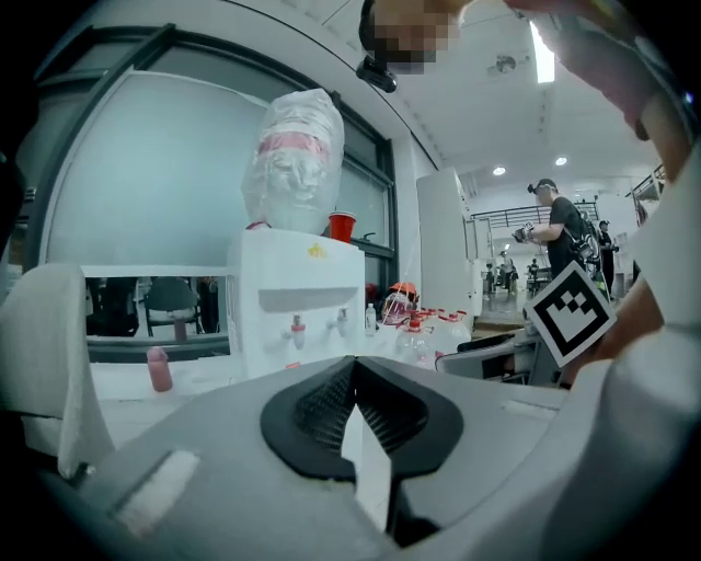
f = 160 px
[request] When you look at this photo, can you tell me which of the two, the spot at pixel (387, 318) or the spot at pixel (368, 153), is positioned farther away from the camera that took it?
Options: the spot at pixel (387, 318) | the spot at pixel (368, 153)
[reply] the spot at pixel (368, 153)
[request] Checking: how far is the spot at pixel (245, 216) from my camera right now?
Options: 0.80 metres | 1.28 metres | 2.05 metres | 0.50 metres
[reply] 0.80 metres
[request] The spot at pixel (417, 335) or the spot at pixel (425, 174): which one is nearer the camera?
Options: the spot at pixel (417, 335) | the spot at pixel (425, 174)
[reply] the spot at pixel (417, 335)
